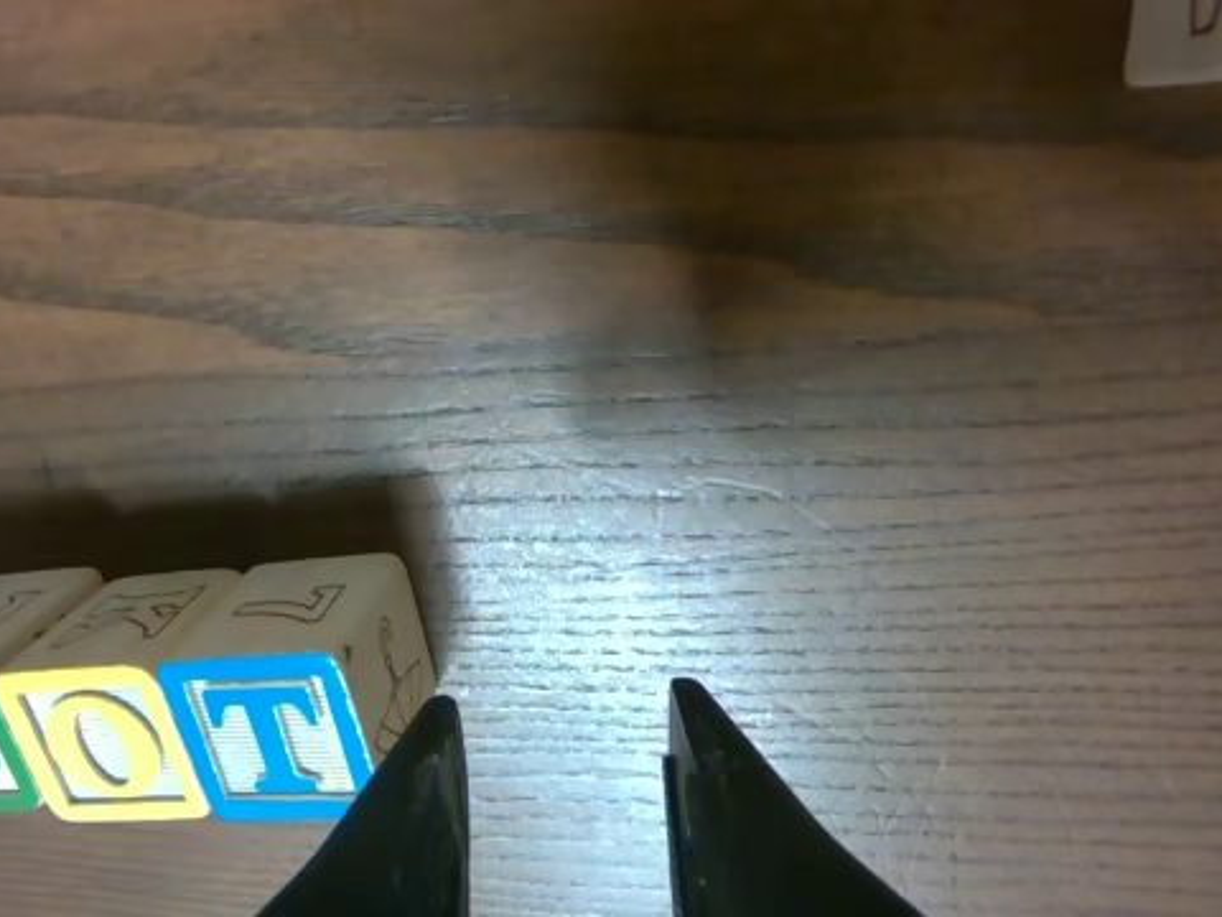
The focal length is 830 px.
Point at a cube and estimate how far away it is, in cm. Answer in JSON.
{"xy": [77, 689], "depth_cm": 12.5}
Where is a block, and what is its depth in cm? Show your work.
Pixel: (299, 683)
Edge pixels: (178, 725), (428, 656)
Apparent span = sqrt((428 - 178)**2 + (725 - 656)**2) = 259 px
Actual span ~ 4.0 cm
Depth = focal length * actual span / apparent span = 830 * 4.0 / 259 = 12.8 cm
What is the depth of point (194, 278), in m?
0.13
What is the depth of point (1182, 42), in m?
0.10
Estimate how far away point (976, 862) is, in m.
0.15
